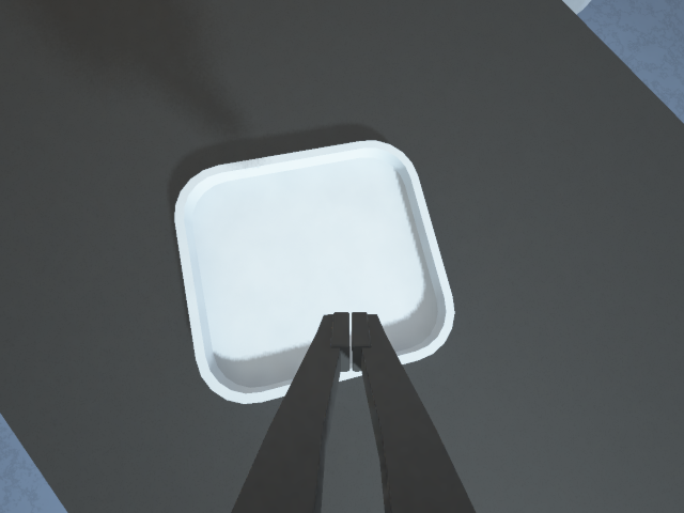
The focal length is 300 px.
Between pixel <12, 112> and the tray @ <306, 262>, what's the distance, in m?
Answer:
I get 0.294 metres.
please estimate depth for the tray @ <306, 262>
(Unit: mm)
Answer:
261 millimetres from the camera.
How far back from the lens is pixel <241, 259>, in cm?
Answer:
25.7 centimetres or so.
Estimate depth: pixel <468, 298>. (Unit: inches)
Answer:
Somewhere near 10.7 inches.
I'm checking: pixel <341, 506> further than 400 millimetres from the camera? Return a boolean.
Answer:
False
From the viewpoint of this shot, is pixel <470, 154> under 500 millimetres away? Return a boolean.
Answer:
True
